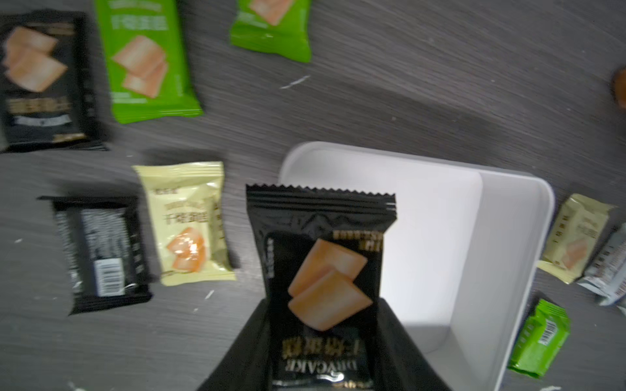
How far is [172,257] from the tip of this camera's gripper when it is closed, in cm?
12.0

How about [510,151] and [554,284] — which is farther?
[554,284]

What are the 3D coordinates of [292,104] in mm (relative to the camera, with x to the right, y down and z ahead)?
(-17, -61, 165)

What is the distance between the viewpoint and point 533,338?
230 mm

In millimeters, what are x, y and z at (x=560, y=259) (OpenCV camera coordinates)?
(243, 64, 216)

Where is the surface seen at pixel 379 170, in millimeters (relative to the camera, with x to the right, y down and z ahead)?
(52, -16, 179)

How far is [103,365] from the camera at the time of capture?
0.581 ft

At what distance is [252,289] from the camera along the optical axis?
7.34 inches

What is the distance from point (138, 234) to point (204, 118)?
3.67 inches

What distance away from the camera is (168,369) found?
0.187 m

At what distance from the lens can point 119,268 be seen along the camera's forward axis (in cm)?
15.4

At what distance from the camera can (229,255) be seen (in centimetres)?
17.9

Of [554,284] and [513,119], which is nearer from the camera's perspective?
[513,119]

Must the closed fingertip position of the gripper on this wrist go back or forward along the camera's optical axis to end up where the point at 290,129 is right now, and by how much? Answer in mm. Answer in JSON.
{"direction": "forward", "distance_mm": 72}

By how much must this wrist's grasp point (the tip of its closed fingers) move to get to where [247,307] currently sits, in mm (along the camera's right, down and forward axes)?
(-59, 44, 93)

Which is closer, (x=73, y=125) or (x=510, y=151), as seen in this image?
(x=73, y=125)

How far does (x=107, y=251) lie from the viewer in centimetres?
15.1

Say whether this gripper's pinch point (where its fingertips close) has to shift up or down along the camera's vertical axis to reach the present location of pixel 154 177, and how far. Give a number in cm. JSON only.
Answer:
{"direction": "up", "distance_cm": 5.9}

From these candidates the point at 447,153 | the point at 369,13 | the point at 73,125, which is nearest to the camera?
the point at 73,125

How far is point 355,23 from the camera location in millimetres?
161

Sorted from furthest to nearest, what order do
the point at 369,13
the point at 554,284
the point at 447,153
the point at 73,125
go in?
the point at 554,284
the point at 447,153
the point at 369,13
the point at 73,125

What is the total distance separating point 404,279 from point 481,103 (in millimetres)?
160

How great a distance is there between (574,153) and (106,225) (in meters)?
0.405

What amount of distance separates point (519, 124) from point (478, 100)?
0.163 ft

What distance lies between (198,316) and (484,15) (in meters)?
0.328

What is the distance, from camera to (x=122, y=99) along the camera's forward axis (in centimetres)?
13.7

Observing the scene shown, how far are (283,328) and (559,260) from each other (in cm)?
29.3
